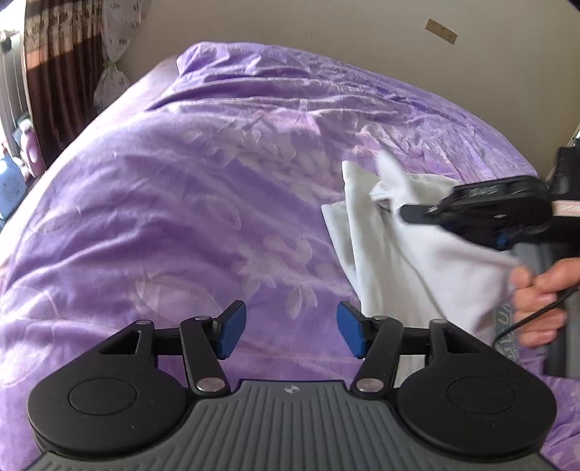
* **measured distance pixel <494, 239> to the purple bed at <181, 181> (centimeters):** 31
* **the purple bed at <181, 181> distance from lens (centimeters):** 26
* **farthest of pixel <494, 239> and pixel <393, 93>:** pixel <393, 93>
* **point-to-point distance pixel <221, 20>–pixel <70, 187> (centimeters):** 161
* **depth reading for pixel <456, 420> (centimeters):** 4
